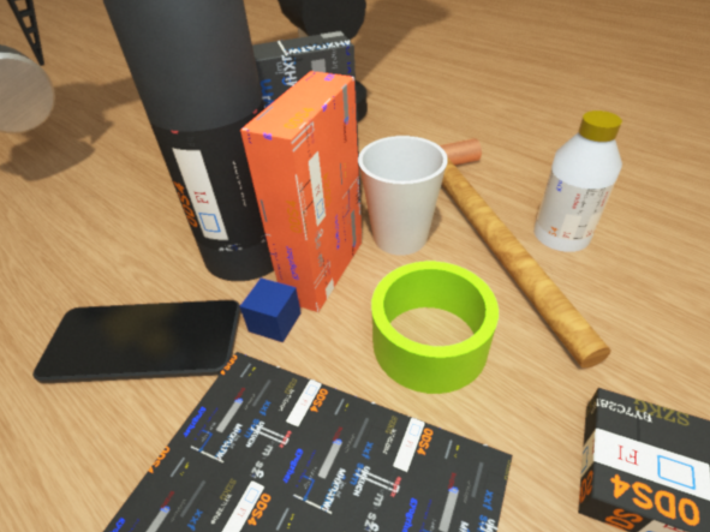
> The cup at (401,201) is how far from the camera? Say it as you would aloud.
forty centimetres
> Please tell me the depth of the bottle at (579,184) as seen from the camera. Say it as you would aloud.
thirty-nine centimetres
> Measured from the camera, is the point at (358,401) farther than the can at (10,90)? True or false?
false
